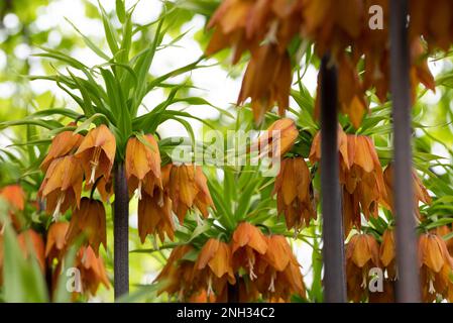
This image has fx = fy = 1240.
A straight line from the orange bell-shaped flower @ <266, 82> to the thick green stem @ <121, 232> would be 12.3 inches long.
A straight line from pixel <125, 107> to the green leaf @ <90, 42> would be 3.4 inches long.
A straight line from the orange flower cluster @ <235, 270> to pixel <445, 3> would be 19.1 inches long.
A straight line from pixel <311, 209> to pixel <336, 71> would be 11.5 inches long.
